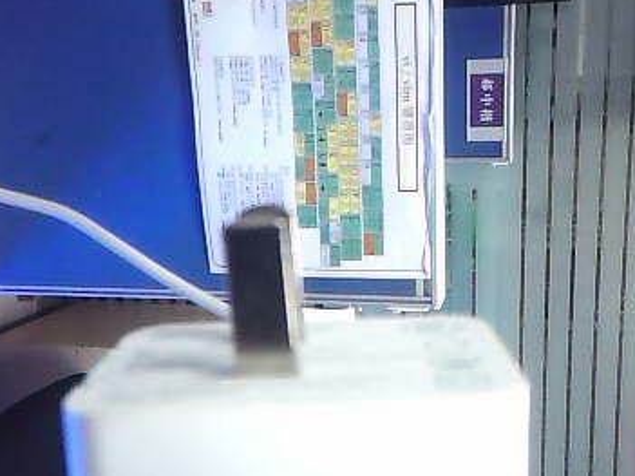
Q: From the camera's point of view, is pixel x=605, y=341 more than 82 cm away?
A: yes
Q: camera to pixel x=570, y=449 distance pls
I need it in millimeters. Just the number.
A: 1631
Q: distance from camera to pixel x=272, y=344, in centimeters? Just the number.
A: 9.4
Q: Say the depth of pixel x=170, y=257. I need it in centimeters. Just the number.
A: 68.8
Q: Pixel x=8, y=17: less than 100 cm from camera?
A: yes
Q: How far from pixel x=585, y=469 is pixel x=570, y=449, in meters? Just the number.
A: 0.051
